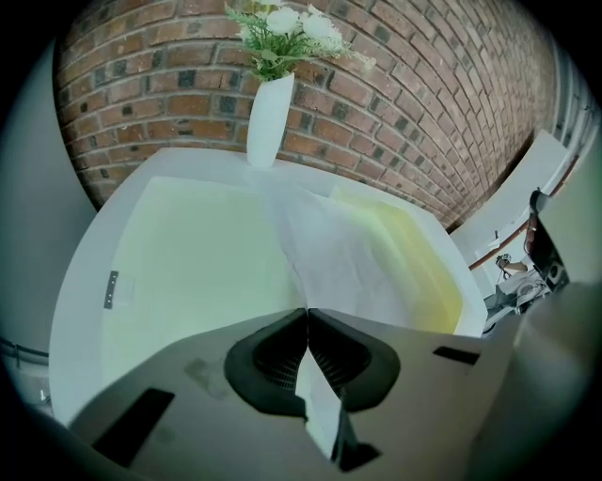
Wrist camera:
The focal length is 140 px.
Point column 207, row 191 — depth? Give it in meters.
0.185
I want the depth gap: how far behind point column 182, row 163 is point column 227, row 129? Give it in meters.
0.036
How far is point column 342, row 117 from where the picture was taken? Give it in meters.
0.287
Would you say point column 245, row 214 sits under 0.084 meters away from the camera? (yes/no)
no
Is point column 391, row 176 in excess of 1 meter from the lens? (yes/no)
no
